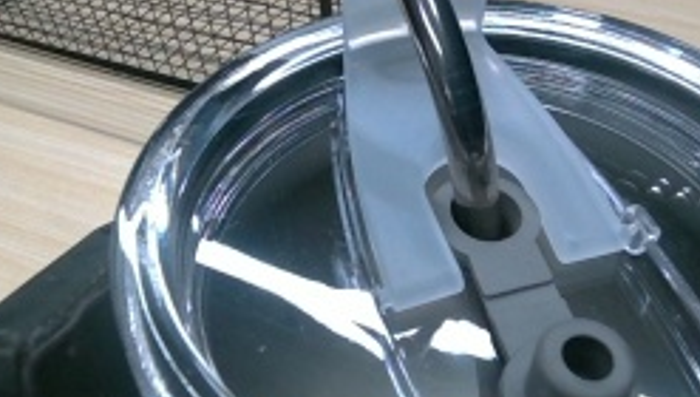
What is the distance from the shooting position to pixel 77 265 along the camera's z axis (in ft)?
0.243

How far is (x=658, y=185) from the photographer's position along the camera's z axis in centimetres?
9.1

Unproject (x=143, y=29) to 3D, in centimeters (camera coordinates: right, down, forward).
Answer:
(-14.3, -11.8, 44.9)

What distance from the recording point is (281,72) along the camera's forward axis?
97 millimetres

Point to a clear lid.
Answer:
[290,319]

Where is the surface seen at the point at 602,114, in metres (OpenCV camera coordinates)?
(0.043, -0.014, 0.099)

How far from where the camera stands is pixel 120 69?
409 mm

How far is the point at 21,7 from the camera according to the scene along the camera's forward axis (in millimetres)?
488

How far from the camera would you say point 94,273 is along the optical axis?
72 mm

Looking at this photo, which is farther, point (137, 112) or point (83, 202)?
point (137, 112)

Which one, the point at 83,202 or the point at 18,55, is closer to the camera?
the point at 83,202

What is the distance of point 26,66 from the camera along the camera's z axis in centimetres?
42.9

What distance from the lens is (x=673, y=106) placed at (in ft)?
0.299

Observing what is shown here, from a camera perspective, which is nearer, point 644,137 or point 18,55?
point 644,137

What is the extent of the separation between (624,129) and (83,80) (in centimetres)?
38.4

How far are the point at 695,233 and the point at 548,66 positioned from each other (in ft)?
0.126
